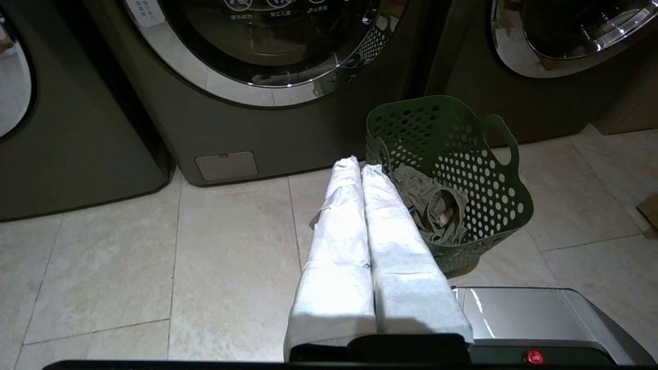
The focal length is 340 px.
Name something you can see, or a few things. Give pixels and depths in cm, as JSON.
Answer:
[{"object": "laundry basket", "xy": [478, 205], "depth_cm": 83.7}, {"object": "tiled floor", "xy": [153, 257], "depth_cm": 90.2}]

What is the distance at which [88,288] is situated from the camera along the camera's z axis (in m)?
0.848

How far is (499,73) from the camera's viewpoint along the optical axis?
872mm

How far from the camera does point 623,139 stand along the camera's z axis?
1186 mm

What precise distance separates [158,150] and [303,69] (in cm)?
51.0

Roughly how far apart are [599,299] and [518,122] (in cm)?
54.9

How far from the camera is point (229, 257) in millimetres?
907

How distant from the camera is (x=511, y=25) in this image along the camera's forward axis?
2.472 ft

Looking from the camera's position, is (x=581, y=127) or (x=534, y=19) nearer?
(x=534, y=19)

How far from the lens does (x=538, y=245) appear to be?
945 mm

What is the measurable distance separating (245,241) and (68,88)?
0.538 meters

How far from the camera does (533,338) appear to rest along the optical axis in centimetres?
56.9

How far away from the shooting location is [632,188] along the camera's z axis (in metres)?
1.066

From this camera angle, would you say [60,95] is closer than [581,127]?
Yes

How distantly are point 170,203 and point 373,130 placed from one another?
64.2cm

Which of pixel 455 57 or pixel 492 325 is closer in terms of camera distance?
pixel 492 325

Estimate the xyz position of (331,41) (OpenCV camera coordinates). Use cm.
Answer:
(0.7, -32.6, 74.2)

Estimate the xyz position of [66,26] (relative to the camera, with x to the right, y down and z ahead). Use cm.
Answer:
(-48.3, -29.6, 60.8)
